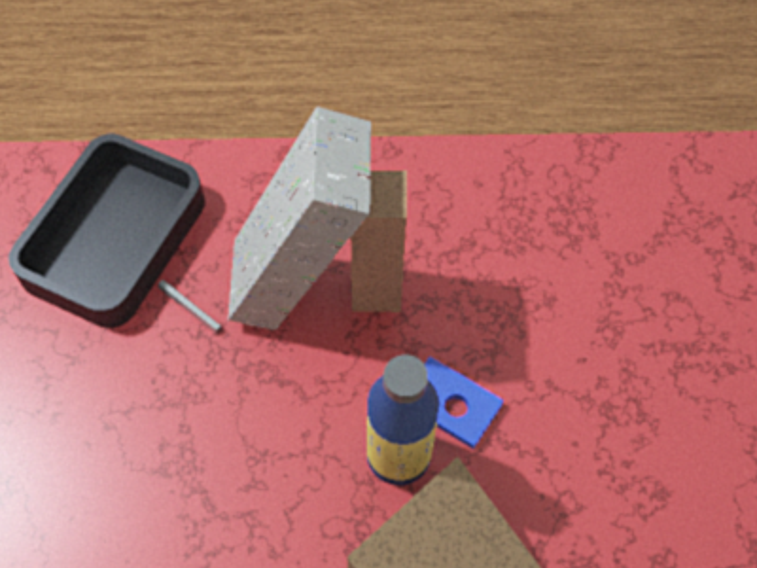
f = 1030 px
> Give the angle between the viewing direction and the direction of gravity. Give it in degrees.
29
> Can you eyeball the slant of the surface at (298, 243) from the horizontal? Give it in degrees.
90
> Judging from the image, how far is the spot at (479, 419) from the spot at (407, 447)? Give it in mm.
113
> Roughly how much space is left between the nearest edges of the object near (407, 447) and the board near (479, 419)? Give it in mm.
11
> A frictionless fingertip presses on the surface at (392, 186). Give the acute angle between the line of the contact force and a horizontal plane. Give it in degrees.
90
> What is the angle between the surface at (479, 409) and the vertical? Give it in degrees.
90
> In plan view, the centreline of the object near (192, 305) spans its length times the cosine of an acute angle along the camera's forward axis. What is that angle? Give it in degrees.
52
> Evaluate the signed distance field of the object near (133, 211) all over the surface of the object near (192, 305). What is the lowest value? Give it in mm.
5
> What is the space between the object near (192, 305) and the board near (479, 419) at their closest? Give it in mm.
165
